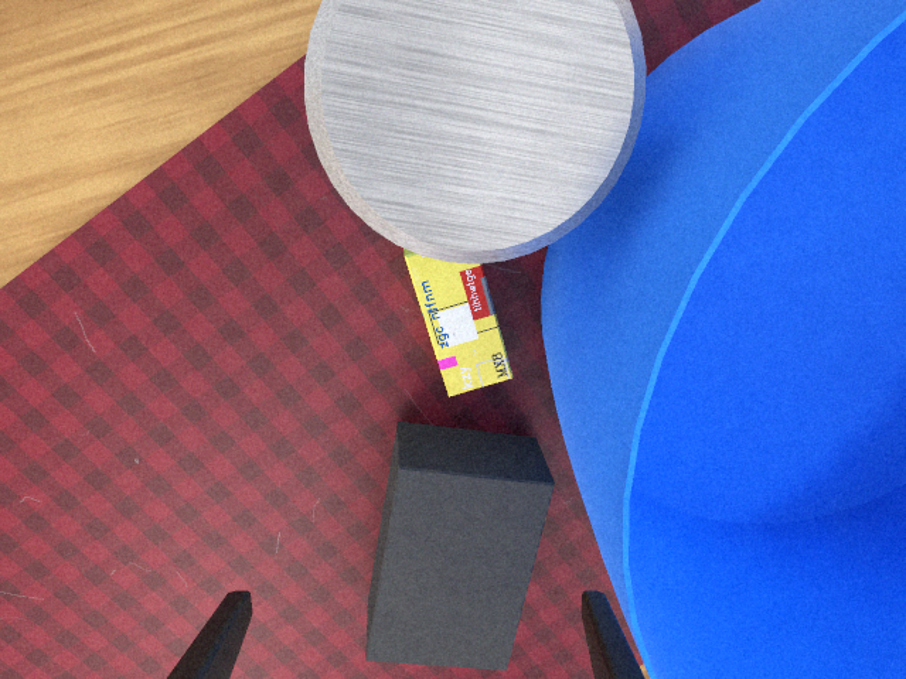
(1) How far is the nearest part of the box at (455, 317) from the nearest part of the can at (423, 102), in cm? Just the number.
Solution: 1.2
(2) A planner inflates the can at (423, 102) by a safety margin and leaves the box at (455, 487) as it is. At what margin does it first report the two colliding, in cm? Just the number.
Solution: 9.5
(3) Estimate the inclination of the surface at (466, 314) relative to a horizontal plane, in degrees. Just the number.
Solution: 0
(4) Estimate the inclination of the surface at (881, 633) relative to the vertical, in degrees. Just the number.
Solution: 5
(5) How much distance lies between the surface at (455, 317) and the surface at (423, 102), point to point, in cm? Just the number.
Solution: 11.8
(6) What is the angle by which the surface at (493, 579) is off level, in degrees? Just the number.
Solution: 0
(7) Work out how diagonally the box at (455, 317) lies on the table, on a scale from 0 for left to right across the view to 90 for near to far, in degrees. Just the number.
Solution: 74
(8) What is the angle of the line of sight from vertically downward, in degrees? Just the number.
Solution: 21
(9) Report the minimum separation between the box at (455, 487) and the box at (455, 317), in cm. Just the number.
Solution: 2.3
